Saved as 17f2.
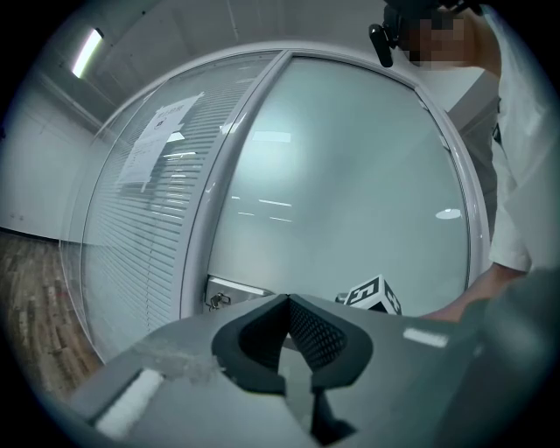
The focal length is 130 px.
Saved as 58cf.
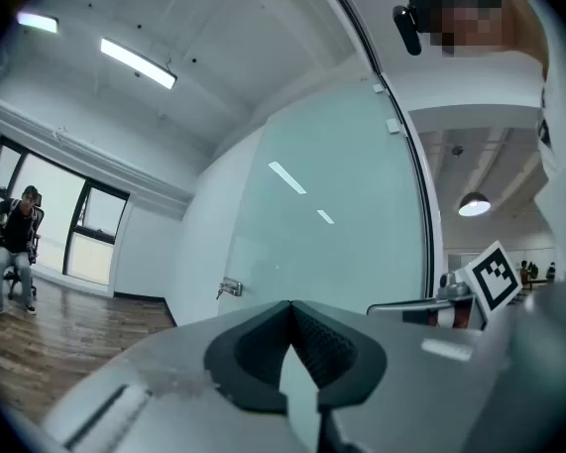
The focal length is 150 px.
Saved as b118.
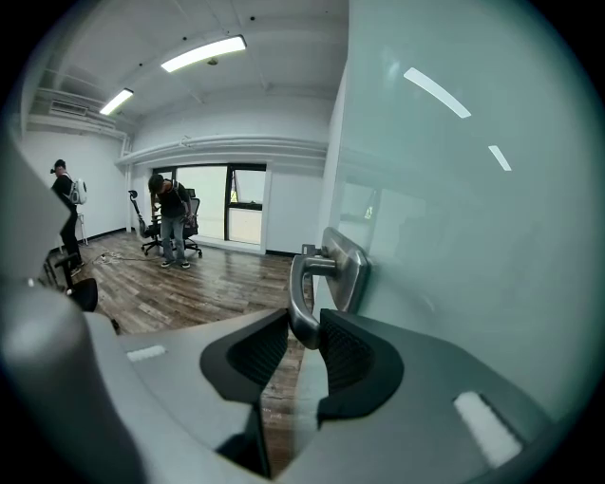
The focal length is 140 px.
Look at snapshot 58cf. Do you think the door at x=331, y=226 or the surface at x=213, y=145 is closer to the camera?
For the door at x=331, y=226 versus the surface at x=213, y=145, closer to the camera is the door at x=331, y=226.
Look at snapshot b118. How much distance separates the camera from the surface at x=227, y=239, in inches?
The distance between the camera and the surface at x=227, y=239 comes out to 120.1 in.
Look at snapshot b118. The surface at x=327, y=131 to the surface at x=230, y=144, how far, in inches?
Straight-line distance, the surface at x=327, y=131 to the surface at x=230, y=144: 65.3 in.
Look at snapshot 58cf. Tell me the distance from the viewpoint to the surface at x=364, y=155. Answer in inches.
The image puts the surface at x=364, y=155 at a depth of 19.6 in.
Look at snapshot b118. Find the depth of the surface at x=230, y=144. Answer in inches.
Along the camera's viewing axis, the surface at x=230, y=144 is 77.9 in out.
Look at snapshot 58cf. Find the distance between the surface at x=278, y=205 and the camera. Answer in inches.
In camera coordinates, the surface at x=278, y=205 has a depth of 28.0 in.
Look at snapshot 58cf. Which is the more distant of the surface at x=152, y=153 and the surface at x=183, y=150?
Between the surface at x=152, y=153 and the surface at x=183, y=150, the more distant from the lens is the surface at x=183, y=150.
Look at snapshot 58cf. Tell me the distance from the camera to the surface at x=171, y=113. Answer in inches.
In camera coordinates, the surface at x=171, y=113 has a depth of 77.0 in.
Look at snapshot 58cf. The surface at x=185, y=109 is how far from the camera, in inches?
The distance between the camera and the surface at x=185, y=109 comes out to 75.5 in.
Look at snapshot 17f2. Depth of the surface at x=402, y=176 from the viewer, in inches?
The distance between the lens and the surface at x=402, y=176 is 26.6 in.
